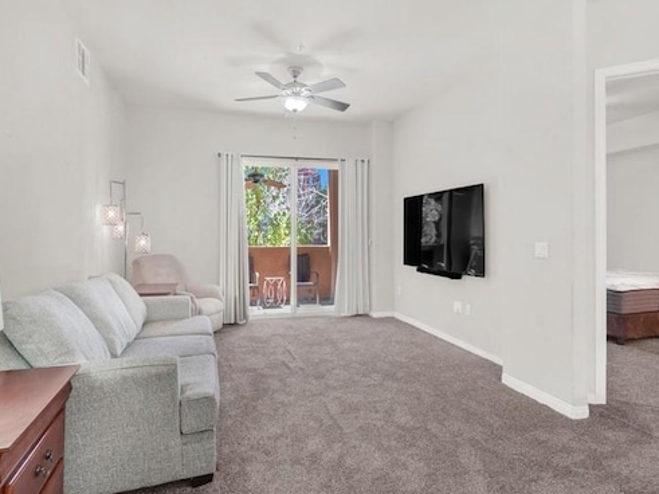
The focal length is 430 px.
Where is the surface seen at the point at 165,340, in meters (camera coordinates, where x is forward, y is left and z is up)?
(3.19, 1.21, -0.68)

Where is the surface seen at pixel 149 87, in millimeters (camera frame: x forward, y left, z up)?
(4921, 2084, 1844)

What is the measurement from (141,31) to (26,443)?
3326mm

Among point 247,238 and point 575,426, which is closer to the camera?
point 575,426

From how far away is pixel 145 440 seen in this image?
1988mm

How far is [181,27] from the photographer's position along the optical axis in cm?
349

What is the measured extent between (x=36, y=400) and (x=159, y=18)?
2.97m

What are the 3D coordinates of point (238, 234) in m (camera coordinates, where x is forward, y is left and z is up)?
(5.94, 1.26, 0.18)

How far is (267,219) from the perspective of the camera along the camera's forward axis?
6323mm

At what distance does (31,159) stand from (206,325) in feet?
5.79

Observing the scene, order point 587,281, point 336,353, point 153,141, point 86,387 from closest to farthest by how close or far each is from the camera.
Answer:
point 86,387 → point 587,281 → point 336,353 → point 153,141

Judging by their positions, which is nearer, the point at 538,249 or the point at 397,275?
the point at 538,249

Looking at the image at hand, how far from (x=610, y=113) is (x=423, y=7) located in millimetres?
4188

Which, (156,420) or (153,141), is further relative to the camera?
(153,141)

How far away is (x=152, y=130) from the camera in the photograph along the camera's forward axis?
18.7 feet

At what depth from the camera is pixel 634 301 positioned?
15.7 ft

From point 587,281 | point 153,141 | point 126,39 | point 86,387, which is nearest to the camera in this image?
point 86,387

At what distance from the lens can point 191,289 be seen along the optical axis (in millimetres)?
5299

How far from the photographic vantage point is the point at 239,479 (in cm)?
220

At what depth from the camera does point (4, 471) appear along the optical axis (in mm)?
1264

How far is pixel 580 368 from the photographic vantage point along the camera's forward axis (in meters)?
2.94

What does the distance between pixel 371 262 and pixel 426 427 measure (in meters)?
3.84

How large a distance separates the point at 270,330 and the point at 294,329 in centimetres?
31
